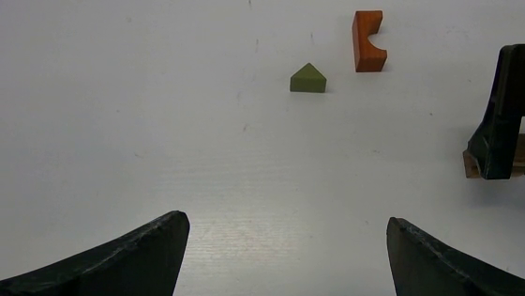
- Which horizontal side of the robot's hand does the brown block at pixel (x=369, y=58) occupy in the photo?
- right
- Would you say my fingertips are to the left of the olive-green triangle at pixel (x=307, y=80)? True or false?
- true
